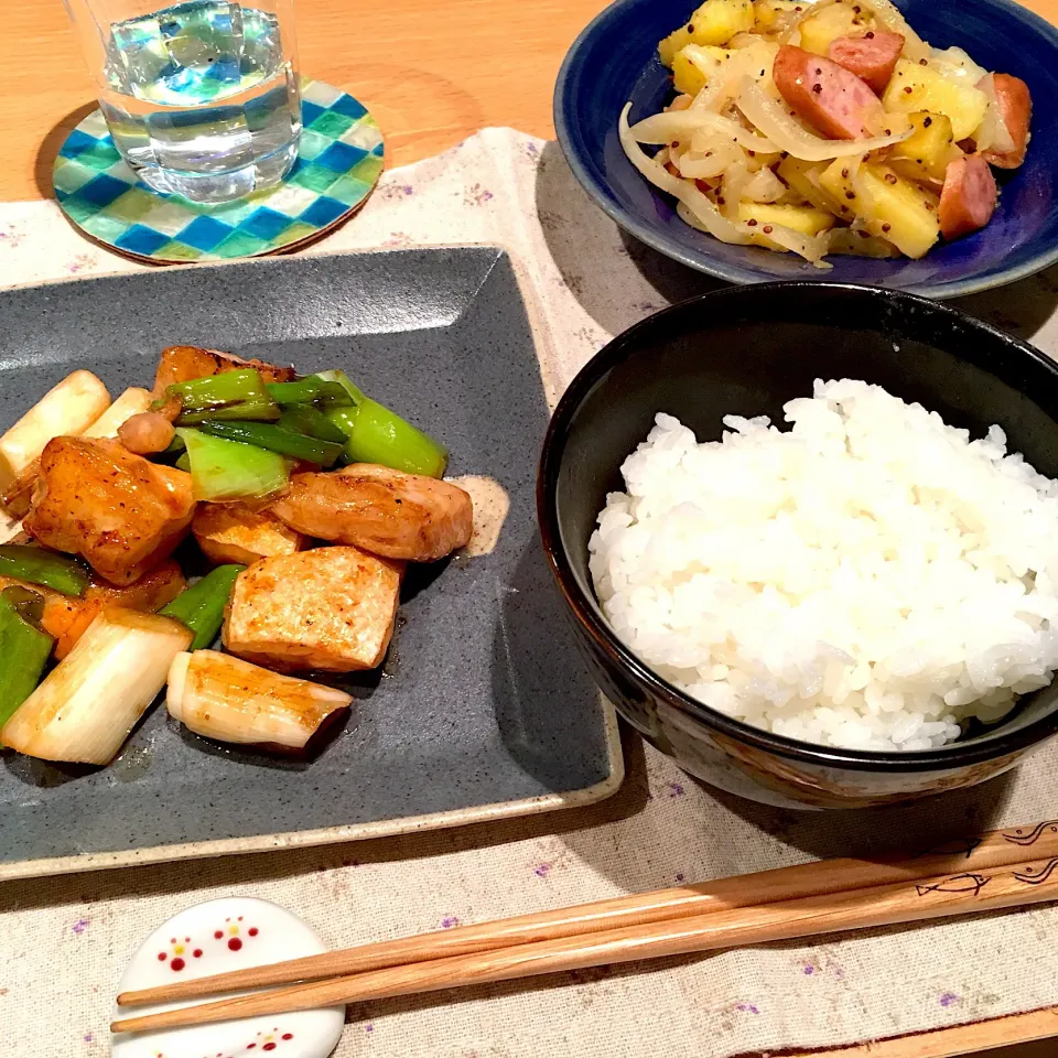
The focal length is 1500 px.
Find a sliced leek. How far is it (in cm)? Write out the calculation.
Pixel: (247, 701)
Opposite edges: (170, 686), (346, 708)
Span in the image = sqrt((346 - 170)^2 + (708 - 686)^2) = 177 px
Real span: about 4.0 cm
Distance from the camera = focal length * real span / span in the image = 1500 * 4.0 / 177 = 33.9 cm
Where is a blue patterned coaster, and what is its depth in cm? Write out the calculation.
Pixel: (230, 223)
Opposite edges: (65, 213), (379, 166)
Span in the image = sqrt((379 - 65)^2 + (213 - 166)^2) = 317 px
Real span: about 10.1 cm
Distance from the camera = focal length * real span / span in the image = 1500 * 10.1 / 317 = 47.8 cm
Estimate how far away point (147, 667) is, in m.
0.340
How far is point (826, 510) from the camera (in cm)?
32.0
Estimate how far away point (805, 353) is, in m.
0.344
